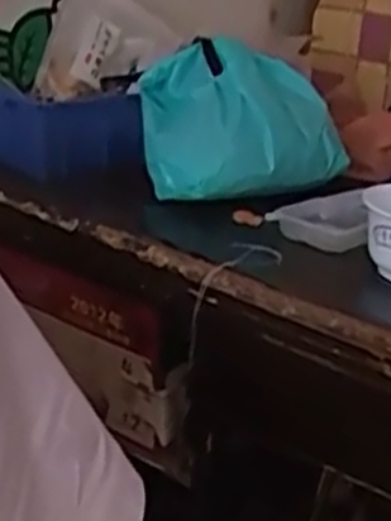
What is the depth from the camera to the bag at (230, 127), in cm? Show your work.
Edge pixels: (143, 151), (347, 152)
True size parallel to the image plane ≈ 20.8 cm
Size in pixels = √((347 - 143)² + (152 - 151)²) = 204 px
Focal length ≈ 920 px
Depth = focal length × true size / size in pixels = 920 × 20.8 / 204 = 93.8 cm
